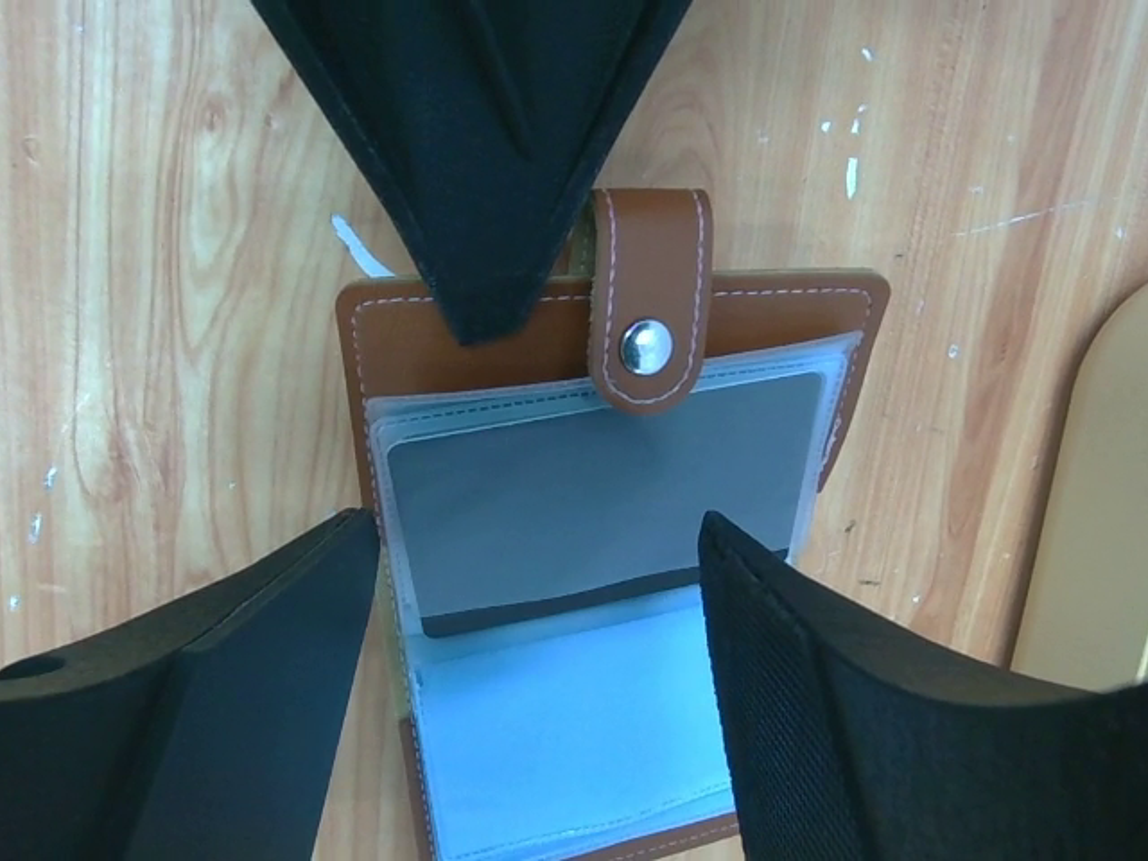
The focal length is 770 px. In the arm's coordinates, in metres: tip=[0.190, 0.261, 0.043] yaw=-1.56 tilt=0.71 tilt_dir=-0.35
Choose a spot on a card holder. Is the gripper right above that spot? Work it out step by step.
Card holder: at (547, 461)
Spot straight below the gripper: (525, 523)
Offset right in the picture ≈ 0.004 m
Offset up in the picture ≈ 0.013 m
Picture right, in the arm's axes = (cos(yaw), sin(yaw)) = (cos(-1.56), sin(-1.56)) = (0.011, -1.000)
Picture up, in the arm's axes = (-sin(yaw), cos(yaw)) = (1.000, 0.011)
Move = offset right × picture right + offset up × picture up = 0.004 × (0.011, -1.000) + 0.013 × (1.000, 0.011) = (0.013, -0.004) m
Target = tip + move = (0.190, 0.261) + (0.013, -0.004) = (0.203, 0.257) m
Distance to move = √(0.013² + (-0.004)²) = 0.014 m
Lined up (within 0.02 m)? 0.014 < 0.02, so yes
